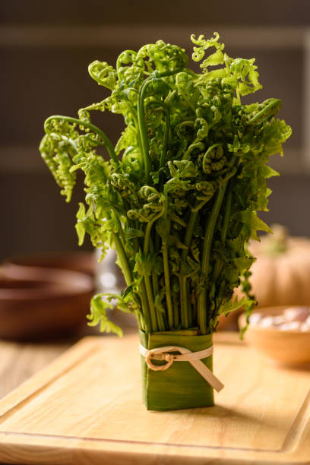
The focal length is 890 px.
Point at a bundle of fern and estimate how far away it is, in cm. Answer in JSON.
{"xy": [172, 181], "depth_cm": 60.8}
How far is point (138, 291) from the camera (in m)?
0.66
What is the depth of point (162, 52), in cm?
63.1
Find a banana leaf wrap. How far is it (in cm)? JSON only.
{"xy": [176, 375], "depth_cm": 65.9}
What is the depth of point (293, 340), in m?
0.76
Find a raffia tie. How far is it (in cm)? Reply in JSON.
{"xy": [181, 358], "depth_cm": 65.6}
